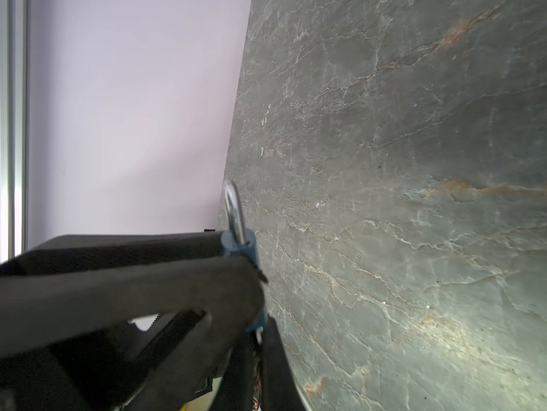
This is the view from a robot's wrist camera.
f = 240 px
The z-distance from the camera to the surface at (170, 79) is 19.7 in.
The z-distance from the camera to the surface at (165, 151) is 21.3 in.
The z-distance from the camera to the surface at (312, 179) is 11.6 in.
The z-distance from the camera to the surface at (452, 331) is 6.7 in.
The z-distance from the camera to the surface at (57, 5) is 15.0 in.
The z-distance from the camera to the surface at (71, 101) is 16.9 in.
